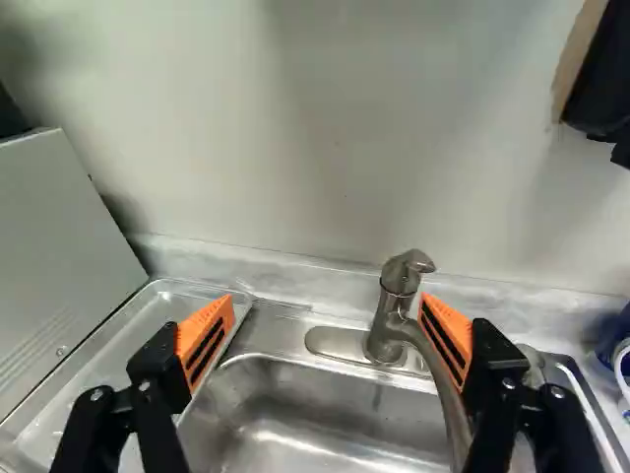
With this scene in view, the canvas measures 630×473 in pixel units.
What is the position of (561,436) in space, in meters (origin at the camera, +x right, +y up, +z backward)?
(0.088, -0.069, -0.082)

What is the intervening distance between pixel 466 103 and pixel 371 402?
441 millimetres

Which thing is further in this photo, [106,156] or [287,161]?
[106,156]

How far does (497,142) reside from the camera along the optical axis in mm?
277

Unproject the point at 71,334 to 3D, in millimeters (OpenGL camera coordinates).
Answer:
(-398, -137, -357)

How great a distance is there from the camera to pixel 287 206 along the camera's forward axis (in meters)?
0.39

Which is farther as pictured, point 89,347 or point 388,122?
point 89,347

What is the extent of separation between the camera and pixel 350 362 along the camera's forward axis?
0.37 m

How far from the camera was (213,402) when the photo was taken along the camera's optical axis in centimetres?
36.8

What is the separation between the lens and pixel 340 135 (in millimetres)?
311

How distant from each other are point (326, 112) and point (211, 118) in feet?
0.55

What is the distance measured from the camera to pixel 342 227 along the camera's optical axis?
396 millimetres

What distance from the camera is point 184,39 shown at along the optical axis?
27.9 centimetres

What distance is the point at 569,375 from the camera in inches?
13.93

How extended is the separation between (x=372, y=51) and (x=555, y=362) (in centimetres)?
53.0

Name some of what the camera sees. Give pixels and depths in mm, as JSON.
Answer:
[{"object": "wall", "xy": [325, 138], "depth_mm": 317}]

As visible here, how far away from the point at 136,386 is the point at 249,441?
18.34 inches

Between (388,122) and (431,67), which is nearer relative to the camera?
(431,67)
